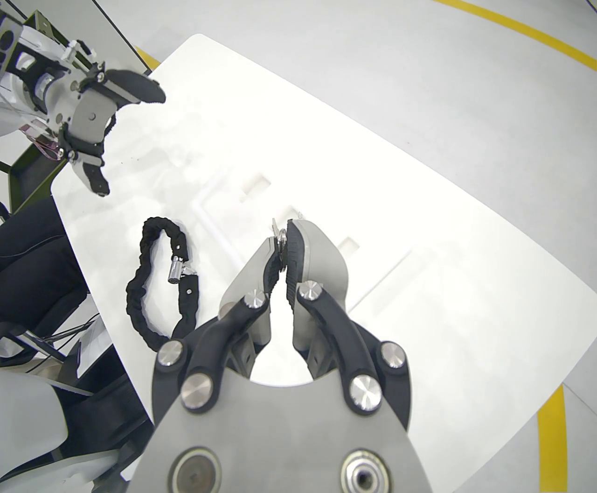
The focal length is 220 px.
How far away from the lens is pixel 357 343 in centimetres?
7.1

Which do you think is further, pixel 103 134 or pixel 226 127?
pixel 226 127

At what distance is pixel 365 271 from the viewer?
0.992ft

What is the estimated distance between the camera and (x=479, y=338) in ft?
0.861

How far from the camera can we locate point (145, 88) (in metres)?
0.237

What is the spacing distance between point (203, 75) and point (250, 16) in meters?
1.653

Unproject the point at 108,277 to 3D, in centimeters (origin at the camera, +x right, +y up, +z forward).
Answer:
(-37.0, -7.7, 45.0)

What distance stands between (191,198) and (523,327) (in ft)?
1.818

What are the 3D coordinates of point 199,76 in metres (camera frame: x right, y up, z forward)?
(-0.213, 0.395, 0.521)

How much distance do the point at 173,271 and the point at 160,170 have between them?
0.249 m

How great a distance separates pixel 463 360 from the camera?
26.2 cm

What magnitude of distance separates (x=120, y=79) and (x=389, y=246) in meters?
0.377

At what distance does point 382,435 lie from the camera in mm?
52

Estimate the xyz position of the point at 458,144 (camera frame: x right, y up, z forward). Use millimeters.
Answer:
(754, 423, 928)

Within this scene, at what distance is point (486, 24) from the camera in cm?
105.2

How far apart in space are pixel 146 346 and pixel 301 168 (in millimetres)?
408

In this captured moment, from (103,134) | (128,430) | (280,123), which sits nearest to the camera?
(103,134)

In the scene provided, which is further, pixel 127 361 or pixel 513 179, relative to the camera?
pixel 513 179

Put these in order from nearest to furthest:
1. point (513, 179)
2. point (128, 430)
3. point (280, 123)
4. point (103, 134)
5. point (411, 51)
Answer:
point (103, 134)
point (280, 123)
point (128, 430)
point (513, 179)
point (411, 51)

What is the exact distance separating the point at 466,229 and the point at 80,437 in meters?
1.047

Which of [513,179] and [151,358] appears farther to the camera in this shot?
[513,179]

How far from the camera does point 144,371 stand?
0.377 metres

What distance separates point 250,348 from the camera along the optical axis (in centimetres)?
8.4
